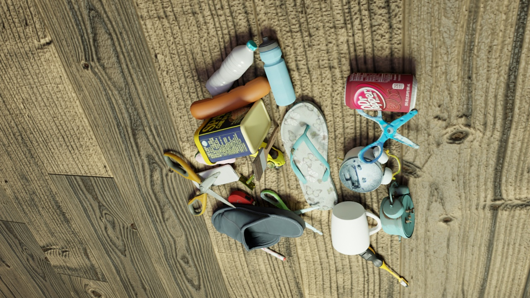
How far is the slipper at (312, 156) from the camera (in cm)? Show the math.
Opposite edges: (303, 101), (319, 210)
Physical size parallel to the image plane ≈ 22.8 cm
Size in the image = √((319 − 303)² + (210 − 101)²) = 110 px
Focal length ≈ 380 px
Depth = focal length × physical size ÷ size in the image = 380 × 22.8 ÷ 110 = 78.8 cm
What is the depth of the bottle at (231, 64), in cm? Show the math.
Opposite edges: (254, 42), (210, 93)
Physical size parallel to the image plane ≈ 13.0 cm
Size in the image = √((254 − 210)² + (93 − 42)²) = 67 px
Depth = focal length × physical size ÷ size in the image = 380 × 13.0 ÷ 67 = 73.7 cm
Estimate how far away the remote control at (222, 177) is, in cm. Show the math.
Opposite edges: (201, 179), (235, 171)
Physical size parallel to the image plane ≈ 8.3 cm
Size in the image = √((235 − 201)² + (179 − 171)²) = 35 px
Depth = focal length × physical size ÷ size in the image = 380 × 8.3 ÷ 35 = 90.1 cm
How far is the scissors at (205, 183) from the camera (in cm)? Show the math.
Opposite edges: (164, 153), (234, 207)
Physical size parallel to the image plane ≈ 21.8 cm
Size in the image = √((234 − 164)² + (207 − 153)²) = 88 px
Depth = focal length × physical size ÷ size in the image = 380 × 21.8 ÷ 88 = 94.1 cm
